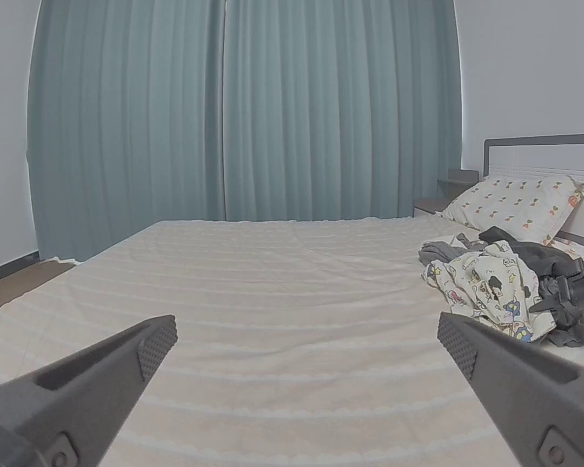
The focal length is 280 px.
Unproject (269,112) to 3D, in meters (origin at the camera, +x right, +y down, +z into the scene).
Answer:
(-0.151, -0.752, 1.647)

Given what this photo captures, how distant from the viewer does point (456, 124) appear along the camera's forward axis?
66.85 inches

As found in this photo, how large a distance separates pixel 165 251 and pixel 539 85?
1.88m

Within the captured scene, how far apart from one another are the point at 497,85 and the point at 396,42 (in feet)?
2.41

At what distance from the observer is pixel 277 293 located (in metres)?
0.75

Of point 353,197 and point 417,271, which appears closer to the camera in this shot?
point 417,271

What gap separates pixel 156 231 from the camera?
4.454 feet

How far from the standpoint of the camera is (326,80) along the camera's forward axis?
1.60 metres

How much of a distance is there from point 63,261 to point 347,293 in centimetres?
234.1

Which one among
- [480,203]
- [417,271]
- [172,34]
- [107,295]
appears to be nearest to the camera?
[107,295]

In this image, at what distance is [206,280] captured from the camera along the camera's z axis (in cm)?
83.4

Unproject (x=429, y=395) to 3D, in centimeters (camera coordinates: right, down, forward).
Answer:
(20.5, 26.0, 38.5)

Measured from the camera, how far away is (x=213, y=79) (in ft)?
5.18

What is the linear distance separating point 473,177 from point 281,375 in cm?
170.7

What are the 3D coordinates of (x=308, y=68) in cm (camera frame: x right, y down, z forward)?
(9.9, -103.6, 157.4)

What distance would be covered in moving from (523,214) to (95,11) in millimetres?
2923

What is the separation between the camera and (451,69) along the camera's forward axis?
1.58 meters

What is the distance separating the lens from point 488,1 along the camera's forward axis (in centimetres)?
108.6

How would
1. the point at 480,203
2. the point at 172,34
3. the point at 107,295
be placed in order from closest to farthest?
the point at 107,295, the point at 480,203, the point at 172,34

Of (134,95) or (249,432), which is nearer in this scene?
(249,432)

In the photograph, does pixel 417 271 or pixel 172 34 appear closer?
pixel 417 271

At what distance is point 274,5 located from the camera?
1449 mm

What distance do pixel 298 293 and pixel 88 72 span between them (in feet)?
6.92
